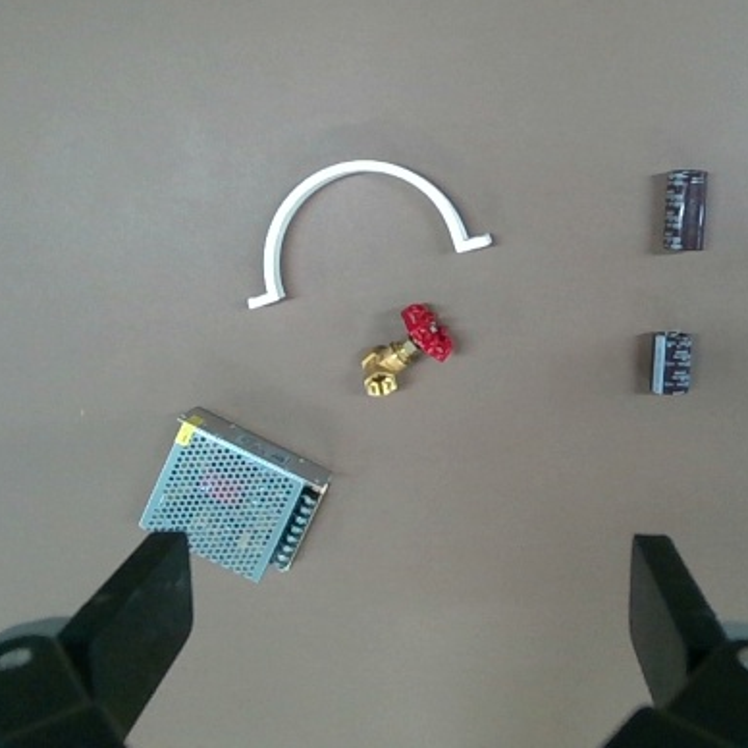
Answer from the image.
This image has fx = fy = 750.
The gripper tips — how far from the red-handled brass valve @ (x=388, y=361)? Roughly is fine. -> ~43 centimetres
